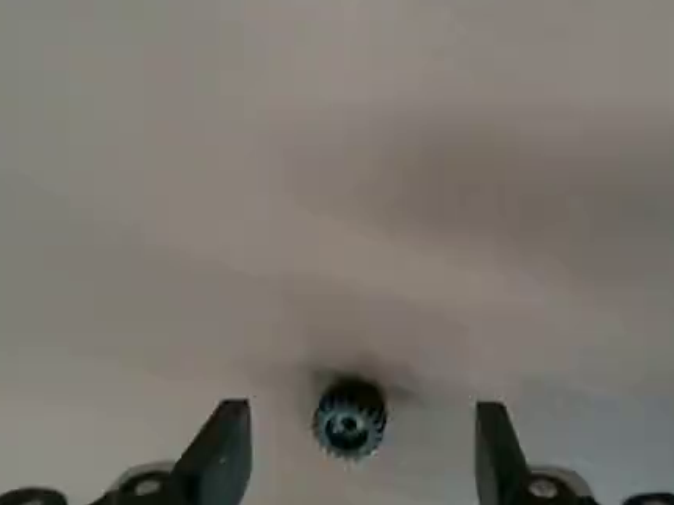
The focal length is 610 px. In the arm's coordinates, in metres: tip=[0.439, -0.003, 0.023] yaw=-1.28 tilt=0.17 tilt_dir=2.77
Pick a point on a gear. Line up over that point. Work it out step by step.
Gear: at (351, 416)
Where the gripper would land: (382, 366)
Error right in the image ≈ -0.008 m
Error up in the image ≈ -0.012 m
Image right, in the arm's axes = (cos(yaw), sin(yaw)) = (cos(-1.28), sin(-1.28)) = (0.287, -0.958)
Image up, in the arm's axes = (-sin(yaw), cos(yaw)) = (0.958, 0.287)
Move = error right × image right + error up × image up = -0.008 × (0.287, -0.958) + (-0.012) × (0.958, 0.287) = (-0.014, 0.004) m
Target = tip + move = (0.439, -0.003) + (-0.014, 0.004) = (0.425, 0.001) m
Length of the move = √((-0.014)² + 0.004²) = 0.015 m
Lined up before moving (within 0.02 m)? 0.015 < 0.02, so yes
